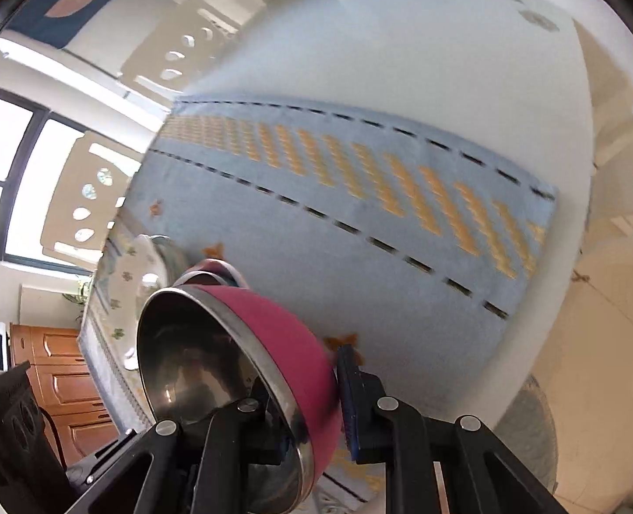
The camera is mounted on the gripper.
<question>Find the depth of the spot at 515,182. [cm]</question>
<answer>19.9cm</answer>
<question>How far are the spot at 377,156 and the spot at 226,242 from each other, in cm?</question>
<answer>20.7cm</answer>
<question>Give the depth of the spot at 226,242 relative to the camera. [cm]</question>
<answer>32.5cm</answer>
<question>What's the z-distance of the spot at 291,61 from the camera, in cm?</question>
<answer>34.0cm</answer>
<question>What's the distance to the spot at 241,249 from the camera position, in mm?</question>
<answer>312mm</answer>
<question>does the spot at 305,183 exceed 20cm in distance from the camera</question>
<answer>yes</answer>
